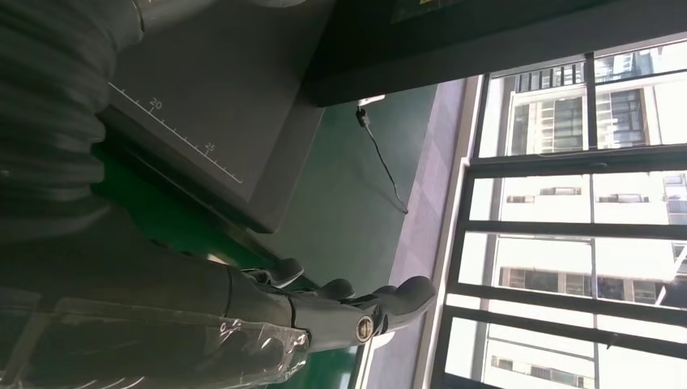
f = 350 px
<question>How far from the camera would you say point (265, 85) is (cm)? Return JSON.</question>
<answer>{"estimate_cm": 31.5}</answer>
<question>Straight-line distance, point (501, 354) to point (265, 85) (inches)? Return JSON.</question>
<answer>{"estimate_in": 92.8}</answer>
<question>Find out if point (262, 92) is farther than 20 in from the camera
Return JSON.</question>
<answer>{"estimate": false}</answer>
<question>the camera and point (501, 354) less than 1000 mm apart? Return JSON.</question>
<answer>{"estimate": false}</answer>
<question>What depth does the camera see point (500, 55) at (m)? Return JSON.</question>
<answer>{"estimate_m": 0.265}</answer>
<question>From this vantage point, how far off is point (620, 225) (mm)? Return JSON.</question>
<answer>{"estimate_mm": 2209}</answer>
